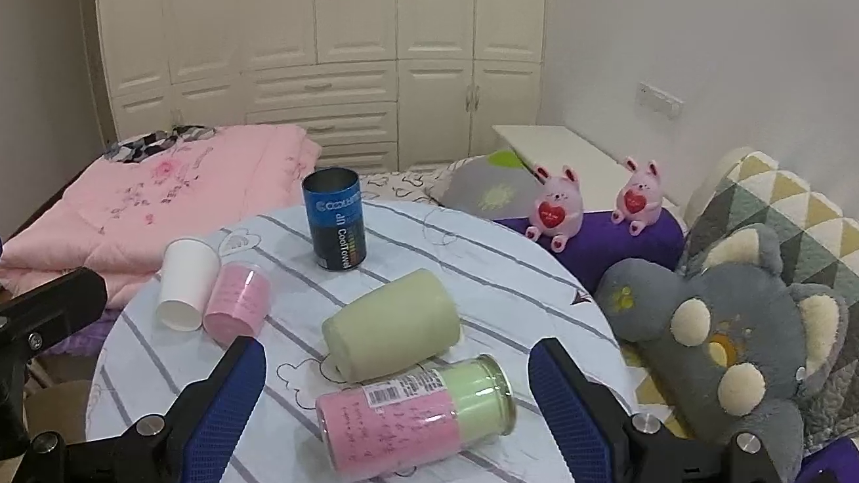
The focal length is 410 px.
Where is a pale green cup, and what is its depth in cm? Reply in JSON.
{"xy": [391, 325], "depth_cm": 32.0}
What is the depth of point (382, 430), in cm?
23.5
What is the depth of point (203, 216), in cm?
94.0
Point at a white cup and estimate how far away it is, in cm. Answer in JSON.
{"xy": [184, 284], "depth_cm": 37.3}
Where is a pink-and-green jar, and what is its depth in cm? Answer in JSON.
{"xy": [416, 417], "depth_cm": 24.1}
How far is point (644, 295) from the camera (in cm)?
70.0
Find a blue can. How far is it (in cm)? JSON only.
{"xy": [335, 220], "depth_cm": 43.5}
